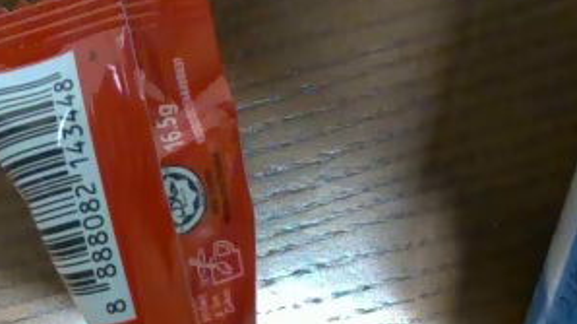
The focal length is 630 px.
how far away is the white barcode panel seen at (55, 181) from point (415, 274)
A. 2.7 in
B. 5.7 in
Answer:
A.
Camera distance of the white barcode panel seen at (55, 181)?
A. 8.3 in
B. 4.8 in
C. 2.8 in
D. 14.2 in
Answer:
C.
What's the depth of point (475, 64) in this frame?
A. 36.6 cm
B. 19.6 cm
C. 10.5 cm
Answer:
C.
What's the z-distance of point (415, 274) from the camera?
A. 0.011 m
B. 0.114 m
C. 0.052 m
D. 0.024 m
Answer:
B.
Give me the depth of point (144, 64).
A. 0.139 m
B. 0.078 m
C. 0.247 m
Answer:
B.
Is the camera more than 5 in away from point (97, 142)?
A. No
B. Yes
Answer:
A.
